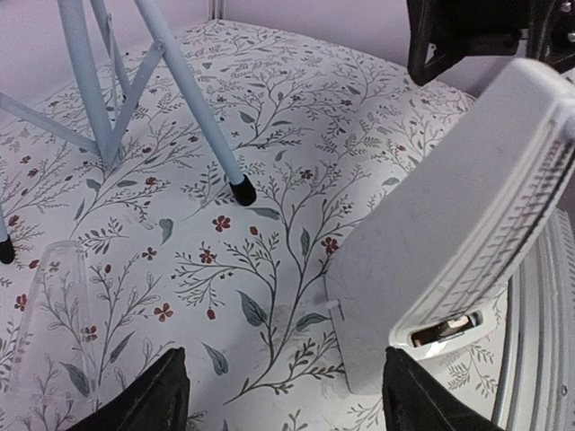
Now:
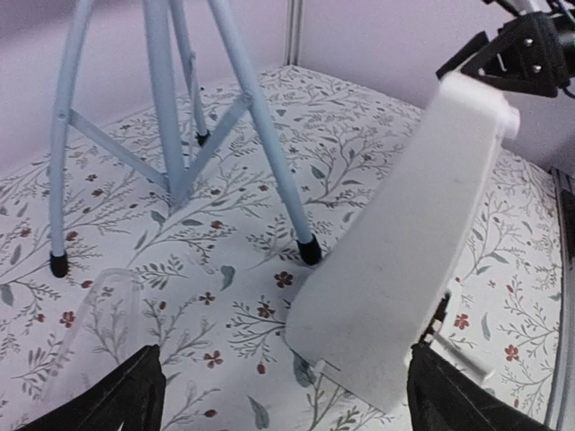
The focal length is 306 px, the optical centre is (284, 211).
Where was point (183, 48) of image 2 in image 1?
[99, 13]
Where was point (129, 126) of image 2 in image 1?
[57, 102]
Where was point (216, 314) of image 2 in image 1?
[160, 268]
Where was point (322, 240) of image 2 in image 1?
[256, 180]
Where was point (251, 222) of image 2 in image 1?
[184, 173]
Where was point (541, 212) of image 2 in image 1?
hidden
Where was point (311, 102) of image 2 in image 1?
[237, 52]
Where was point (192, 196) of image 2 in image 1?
[125, 157]
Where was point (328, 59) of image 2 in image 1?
[253, 9]
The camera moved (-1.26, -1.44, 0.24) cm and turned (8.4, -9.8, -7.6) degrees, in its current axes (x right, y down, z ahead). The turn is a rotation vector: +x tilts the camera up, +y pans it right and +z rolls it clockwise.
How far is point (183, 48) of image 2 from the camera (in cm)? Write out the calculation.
Same point in image 1: (99, 13)
Lens distortion: too large to triangulate
Estimated depth: about 26.7 cm
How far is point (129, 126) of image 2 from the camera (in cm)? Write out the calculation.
Same point in image 1: (57, 102)
Lens distortion: too large to triangulate
Estimated depth: about 46.3 cm
